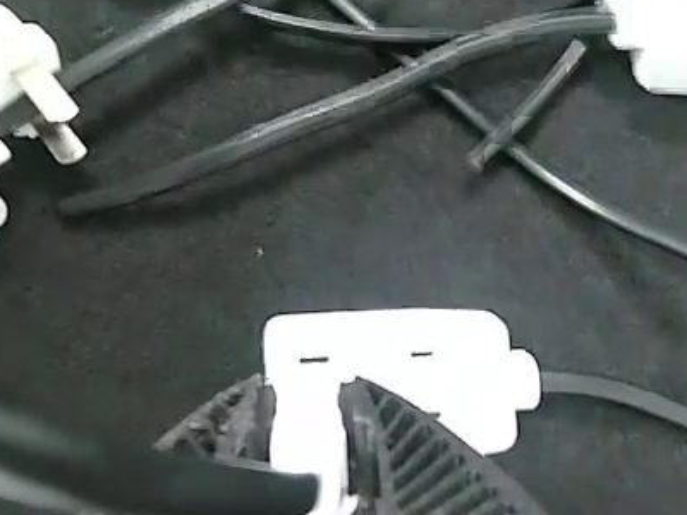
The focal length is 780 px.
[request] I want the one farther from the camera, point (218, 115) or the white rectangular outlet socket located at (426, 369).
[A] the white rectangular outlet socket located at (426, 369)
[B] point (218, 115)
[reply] [B] point (218, 115)
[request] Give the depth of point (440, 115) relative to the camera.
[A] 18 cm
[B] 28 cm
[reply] [A] 18 cm
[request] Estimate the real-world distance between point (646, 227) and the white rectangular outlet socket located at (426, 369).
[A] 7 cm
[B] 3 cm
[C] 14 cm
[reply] [A] 7 cm
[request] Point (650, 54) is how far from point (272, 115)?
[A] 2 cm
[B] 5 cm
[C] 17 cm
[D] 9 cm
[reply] [D] 9 cm
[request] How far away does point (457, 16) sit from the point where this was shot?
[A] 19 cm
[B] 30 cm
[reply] [A] 19 cm
